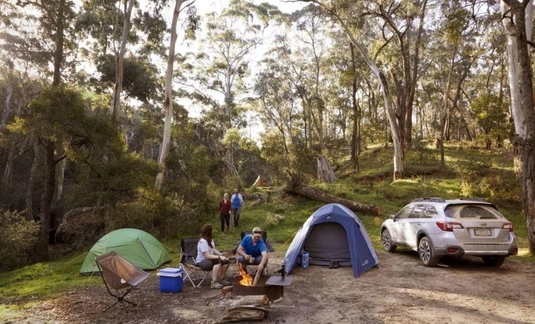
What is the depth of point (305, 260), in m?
8.258
